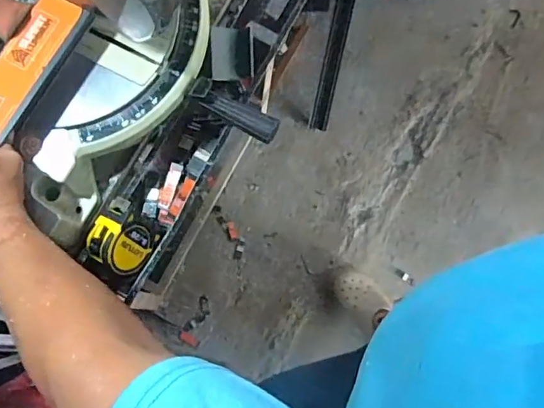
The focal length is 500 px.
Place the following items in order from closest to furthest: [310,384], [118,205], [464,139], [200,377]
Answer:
[200,377] → [118,205] → [310,384] → [464,139]

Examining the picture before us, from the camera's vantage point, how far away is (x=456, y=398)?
325 millimetres

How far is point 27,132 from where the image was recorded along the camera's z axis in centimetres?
52.1

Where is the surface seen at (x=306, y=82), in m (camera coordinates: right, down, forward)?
(0.102, -0.377, 1.554)

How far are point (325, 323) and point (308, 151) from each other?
0.492 meters

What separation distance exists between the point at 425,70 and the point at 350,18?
282 mm

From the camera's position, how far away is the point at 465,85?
5.210 feet

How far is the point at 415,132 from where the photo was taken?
5.061 ft

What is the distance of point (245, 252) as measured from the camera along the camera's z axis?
1419 mm

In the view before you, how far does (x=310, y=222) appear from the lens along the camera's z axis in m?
1.448

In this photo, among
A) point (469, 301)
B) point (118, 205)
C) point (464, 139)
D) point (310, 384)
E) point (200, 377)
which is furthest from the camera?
point (464, 139)

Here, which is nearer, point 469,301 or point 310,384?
point 469,301

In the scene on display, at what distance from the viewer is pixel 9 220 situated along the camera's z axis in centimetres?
40.1

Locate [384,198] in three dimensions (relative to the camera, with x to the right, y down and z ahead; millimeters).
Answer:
(317, -18, 1478)

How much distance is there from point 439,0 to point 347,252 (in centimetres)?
84.4

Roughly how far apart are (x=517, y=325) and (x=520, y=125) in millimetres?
1403

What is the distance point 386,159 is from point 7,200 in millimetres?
1269

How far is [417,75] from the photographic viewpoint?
1590 millimetres

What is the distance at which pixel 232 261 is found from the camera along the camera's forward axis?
140.7 cm

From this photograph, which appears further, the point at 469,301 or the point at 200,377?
the point at 469,301

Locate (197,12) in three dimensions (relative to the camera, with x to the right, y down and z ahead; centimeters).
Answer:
(-8.8, -22.4, 57.2)

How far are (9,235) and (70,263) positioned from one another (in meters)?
0.069

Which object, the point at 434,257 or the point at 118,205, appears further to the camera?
the point at 434,257
